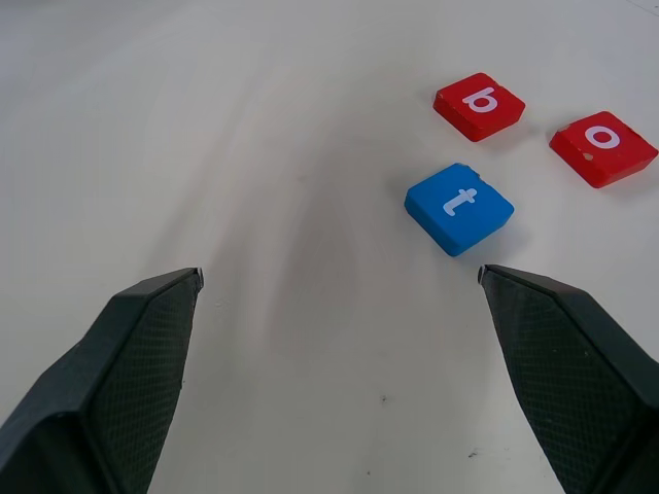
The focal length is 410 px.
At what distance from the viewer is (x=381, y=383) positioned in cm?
13.1

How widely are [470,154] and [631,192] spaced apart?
67 millimetres

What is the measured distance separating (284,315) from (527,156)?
0.13 meters

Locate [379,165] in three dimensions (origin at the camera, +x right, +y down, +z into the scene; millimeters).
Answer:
(25, -36, 181)

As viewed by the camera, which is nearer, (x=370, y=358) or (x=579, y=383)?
(x=579, y=383)

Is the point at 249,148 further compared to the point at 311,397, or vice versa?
the point at 249,148

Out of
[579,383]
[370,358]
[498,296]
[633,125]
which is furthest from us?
[633,125]

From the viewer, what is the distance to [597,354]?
62 mm

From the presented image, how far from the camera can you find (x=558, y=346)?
0.07m

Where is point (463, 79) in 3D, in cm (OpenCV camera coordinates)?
(6.9, -8.2, 19.9)

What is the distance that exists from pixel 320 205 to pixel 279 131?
4.9 cm

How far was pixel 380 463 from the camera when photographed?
118 millimetres

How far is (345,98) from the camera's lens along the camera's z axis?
0.21 m

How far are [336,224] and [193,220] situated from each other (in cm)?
5.9

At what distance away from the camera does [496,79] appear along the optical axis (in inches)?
8.28

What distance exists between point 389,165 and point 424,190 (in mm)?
28

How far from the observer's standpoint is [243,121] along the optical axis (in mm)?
199

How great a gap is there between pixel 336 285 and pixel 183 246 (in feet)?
0.21

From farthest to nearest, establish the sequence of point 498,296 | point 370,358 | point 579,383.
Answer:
point 370,358, point 498,296, point 579,383

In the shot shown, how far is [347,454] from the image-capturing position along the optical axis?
12.0 cm

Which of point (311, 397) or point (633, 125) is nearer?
point (311, 397)

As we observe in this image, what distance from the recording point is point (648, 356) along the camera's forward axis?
0.201 ft

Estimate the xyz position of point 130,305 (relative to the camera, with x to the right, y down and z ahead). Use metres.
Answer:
(-0.035, 0.011, 0.073)
